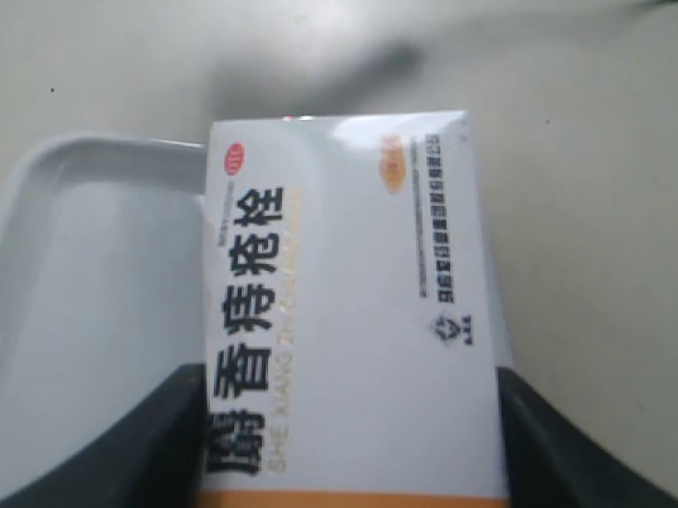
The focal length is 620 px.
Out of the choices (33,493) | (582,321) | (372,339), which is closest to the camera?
(33,493)

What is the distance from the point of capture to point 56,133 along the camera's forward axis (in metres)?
0.270

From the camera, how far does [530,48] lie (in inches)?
14.22

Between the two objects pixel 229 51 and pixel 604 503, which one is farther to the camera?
pixel 229 51

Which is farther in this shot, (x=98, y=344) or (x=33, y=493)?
(x=98, y=344)

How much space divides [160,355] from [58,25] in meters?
0.187

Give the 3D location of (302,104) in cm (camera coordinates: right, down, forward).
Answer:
(-1.8, -7.4, 30.5)

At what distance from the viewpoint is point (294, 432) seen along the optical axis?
94 mm

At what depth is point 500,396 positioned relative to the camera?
101 millimetres

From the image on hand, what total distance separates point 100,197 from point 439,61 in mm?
194

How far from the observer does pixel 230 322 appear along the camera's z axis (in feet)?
0.343

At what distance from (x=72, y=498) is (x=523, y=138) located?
0.949ft

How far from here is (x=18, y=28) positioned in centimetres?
30.3

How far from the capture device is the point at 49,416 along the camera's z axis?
0.204 m

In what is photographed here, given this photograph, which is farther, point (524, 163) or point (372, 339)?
point (524, 163)

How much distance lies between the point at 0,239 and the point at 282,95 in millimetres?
142

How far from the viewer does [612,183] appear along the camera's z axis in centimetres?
31.1

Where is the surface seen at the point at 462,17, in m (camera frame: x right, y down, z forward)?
(0.073, -0.140, 0.367)

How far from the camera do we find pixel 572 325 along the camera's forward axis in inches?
10.20

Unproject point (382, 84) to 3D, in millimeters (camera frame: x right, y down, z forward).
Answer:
(23, -89, 323)

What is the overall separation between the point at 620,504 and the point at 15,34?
1.059ft

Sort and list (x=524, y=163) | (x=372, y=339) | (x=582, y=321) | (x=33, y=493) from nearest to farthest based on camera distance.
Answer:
(x=33, y=493) → (x=372, y=339) → (x=582, y=321) → (x=524, y=163)

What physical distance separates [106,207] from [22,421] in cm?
8.8
